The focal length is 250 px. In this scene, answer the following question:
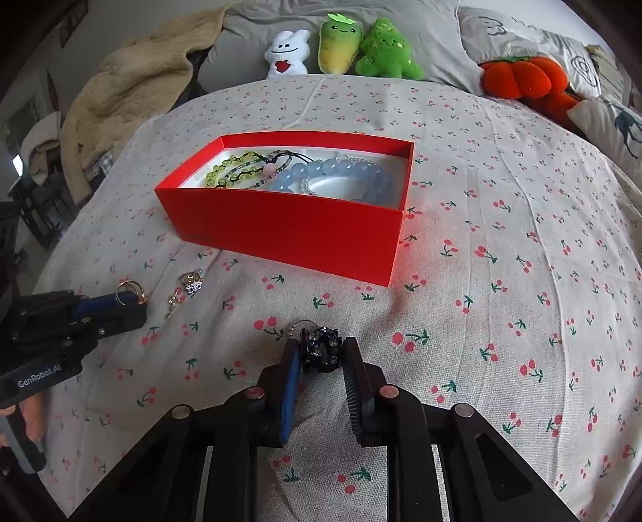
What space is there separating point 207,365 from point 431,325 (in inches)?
5.00

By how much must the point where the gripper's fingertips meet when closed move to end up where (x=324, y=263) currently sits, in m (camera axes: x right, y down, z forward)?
(0.000, -0.048, 0.018)

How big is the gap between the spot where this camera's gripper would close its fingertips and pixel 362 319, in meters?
0.03

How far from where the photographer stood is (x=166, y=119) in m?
0.43

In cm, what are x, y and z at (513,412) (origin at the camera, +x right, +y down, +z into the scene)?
(9.9, 6.7, 8.7)

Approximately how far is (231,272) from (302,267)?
0.05m

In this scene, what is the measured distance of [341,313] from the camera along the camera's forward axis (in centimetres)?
13.6

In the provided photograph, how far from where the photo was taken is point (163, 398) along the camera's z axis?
0.363 feet

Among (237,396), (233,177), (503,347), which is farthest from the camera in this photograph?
(233,177)

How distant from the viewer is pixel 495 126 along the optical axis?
251mm

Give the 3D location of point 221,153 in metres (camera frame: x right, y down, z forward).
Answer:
(-0.096, -0.123, 0.197)

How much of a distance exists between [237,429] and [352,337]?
0.07 m

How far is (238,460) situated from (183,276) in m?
0.15

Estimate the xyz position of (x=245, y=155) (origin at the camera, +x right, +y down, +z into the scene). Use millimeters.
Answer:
(-67, -110, 186)

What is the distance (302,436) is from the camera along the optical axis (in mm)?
97

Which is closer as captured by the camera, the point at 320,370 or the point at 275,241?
the point at 320,370

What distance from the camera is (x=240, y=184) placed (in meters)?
0.17

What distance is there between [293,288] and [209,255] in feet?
0.26

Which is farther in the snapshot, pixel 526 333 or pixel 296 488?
pixel 526 333

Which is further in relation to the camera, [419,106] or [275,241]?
[419,106]

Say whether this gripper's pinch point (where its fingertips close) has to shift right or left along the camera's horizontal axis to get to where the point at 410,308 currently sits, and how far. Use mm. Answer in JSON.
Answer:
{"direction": "right", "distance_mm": 47}

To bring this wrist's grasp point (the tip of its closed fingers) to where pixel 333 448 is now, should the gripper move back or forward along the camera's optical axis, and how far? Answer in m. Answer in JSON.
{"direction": "back", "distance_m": 0.038}

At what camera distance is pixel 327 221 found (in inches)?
4.75

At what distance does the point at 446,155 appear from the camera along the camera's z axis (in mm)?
213

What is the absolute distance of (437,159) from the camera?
210mm

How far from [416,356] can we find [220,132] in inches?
15.96

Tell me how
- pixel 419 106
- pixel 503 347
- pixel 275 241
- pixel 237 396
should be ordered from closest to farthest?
pixel 237 396 → pixel 503 347 → pixel 275 241 → pixel 419 106
